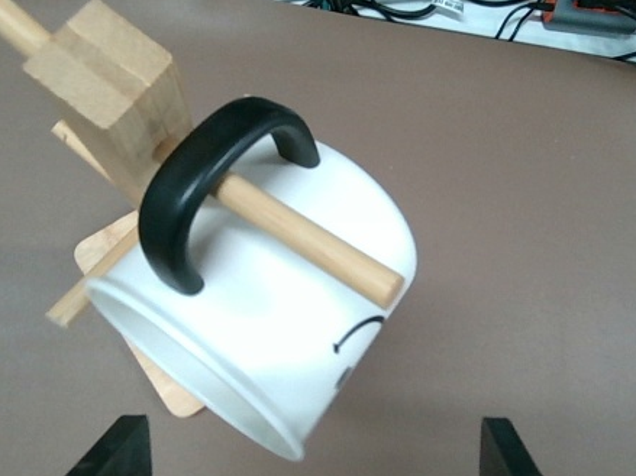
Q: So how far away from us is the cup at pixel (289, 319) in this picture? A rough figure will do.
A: about 7 inches
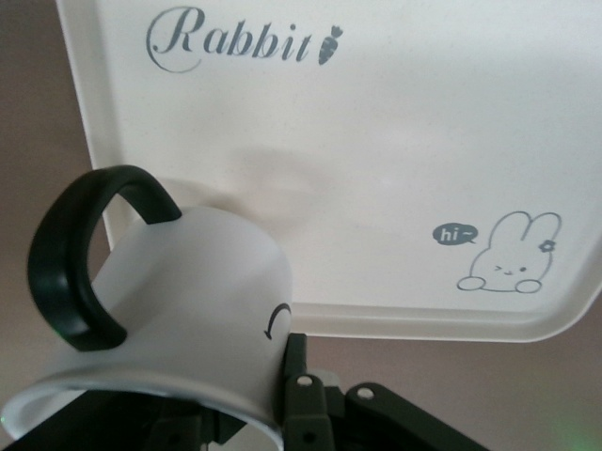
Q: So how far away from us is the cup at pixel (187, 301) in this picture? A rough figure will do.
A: about 5 inches
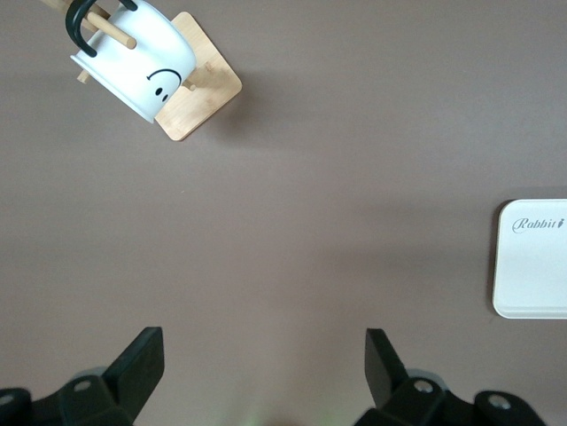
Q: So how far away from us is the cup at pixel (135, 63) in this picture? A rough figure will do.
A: about 13 inches
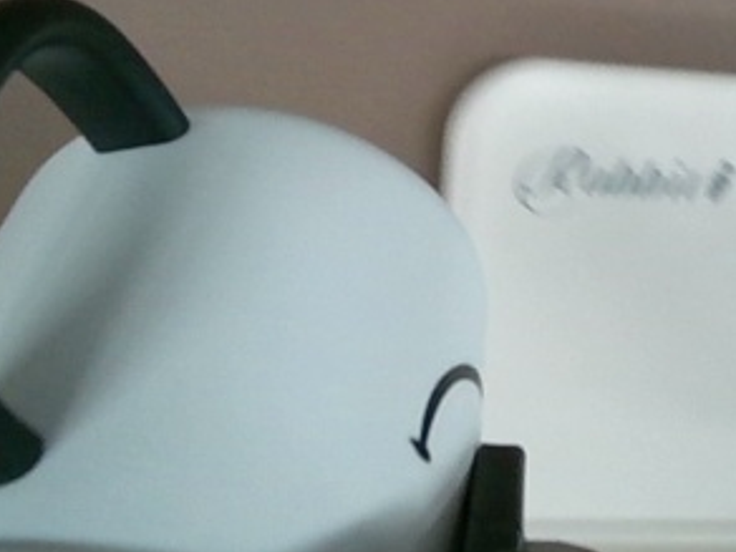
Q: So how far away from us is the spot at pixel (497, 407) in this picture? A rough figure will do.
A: about 16 inches
